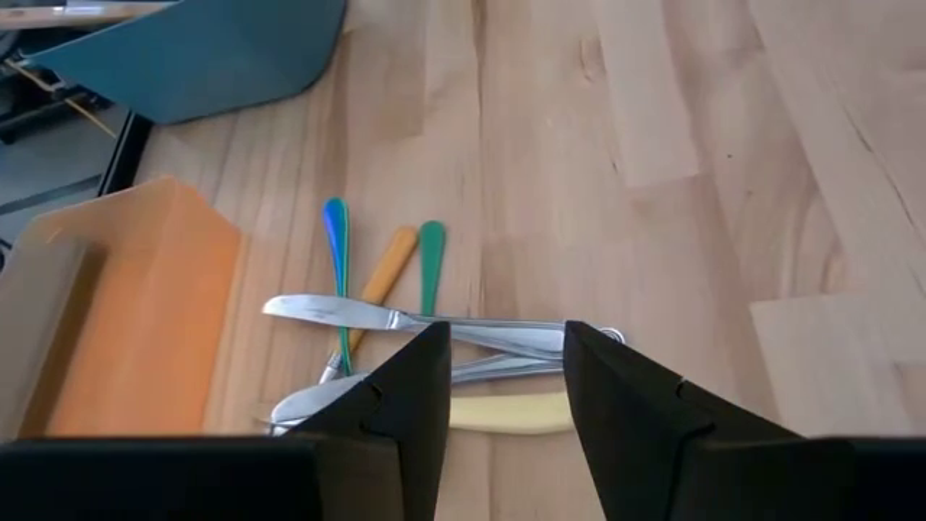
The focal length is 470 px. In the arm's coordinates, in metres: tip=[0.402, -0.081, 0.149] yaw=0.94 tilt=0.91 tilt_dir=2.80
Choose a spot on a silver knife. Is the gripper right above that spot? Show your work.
Silver knife: pixel (518, 337)
Where the gripper would land: (594, 442)
Offset right in the image ≈ -0.033 m
Offset up in the image ≈ 0.055 m
Image right, in the arm's axes = (cos(yaw), sin(yaw)) = (cos(0.94), sin(0.94)) = (0.590, 0.808)
Image up, in the arm's axes = (-sin(yaw), cos(yaw)) = (-0.808, 0.590)
Move = offset right × image right + offset up × image up = -0.033 × (0.590, 0.808) + 0.055 × (-0.808, 0.590) = (-0.064, 0.006) m
Goal = tip + move = (0.402, -0.081) + (-0.064, 0.006) = (0.338, -0.075) m
Distance to move = √((-0.064)² + 0.006²) = 0.064 m
Lined up (within 0.02 m)? 0.064 ≥ 0.02, so no
